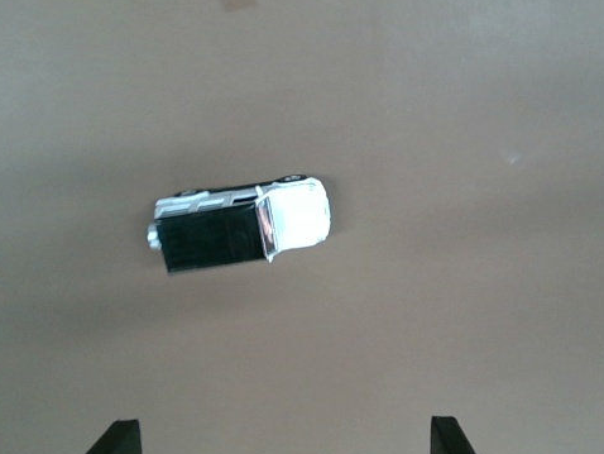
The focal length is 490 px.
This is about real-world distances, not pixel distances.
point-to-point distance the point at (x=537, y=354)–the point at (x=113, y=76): 42.9 centimetres
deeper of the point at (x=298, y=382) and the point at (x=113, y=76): The point at (x=298, y=382)
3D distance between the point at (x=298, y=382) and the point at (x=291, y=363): 2.1 centimetres
